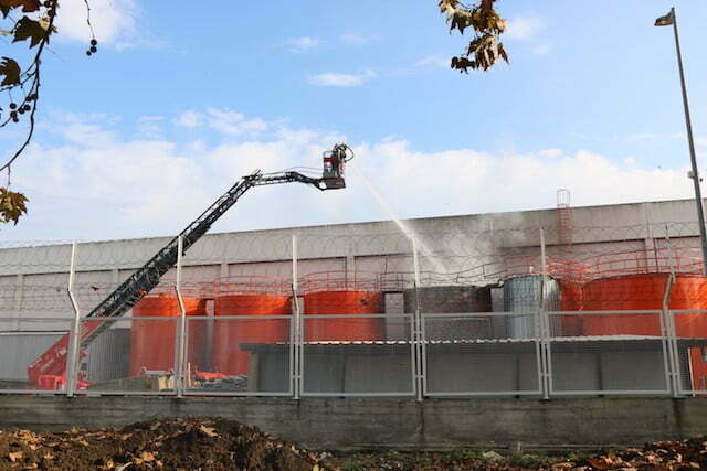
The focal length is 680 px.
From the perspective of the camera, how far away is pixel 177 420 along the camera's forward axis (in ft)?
30.9

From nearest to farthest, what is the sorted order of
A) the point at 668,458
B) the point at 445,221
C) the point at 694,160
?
the point at 668,458, the point at 694,160, the point at 445,221

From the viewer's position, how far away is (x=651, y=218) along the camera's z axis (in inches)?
1116

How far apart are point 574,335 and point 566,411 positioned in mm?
2618

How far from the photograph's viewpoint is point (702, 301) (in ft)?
63.7

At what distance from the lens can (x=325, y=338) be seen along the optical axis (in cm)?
1391

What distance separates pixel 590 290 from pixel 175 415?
13456 mm

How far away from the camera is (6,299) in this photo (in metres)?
36.3

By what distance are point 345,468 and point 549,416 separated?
12.7 ft

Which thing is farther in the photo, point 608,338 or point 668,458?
point 608,338

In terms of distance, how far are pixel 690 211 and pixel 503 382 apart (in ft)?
62.6

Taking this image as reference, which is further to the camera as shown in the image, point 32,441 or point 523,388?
point 523,388

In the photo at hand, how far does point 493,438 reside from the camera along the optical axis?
11.5 metres

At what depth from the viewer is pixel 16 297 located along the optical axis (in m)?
35.6

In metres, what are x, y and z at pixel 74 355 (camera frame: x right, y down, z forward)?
(-5.39, 2.33, 13.20)

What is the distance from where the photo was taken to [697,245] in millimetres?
27547

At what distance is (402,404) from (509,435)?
1.85m

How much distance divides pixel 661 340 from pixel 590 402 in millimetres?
2093

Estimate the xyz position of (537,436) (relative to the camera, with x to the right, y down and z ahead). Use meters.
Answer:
(3.08, 3.37, 11.44)

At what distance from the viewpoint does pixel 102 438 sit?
28.5ft

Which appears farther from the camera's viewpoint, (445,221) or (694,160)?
(445,221)

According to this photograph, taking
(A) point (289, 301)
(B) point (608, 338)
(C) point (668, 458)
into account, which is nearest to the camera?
(C) point (668, 458)

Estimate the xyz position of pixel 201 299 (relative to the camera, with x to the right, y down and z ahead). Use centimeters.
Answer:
(-606, 256, 2725)
